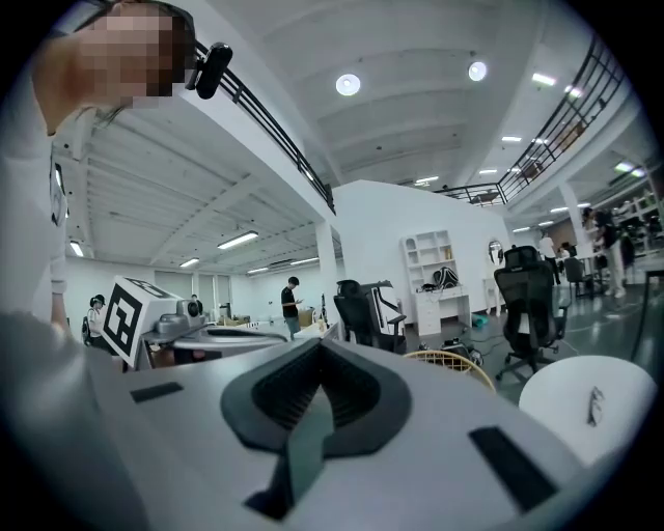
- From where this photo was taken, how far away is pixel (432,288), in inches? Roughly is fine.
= 97
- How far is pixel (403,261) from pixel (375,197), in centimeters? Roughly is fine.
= 161
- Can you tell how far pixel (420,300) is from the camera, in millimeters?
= 2408
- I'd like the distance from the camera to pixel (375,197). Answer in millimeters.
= 3390
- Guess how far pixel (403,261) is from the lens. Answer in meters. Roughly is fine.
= 3.00
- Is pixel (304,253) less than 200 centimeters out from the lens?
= Nope.
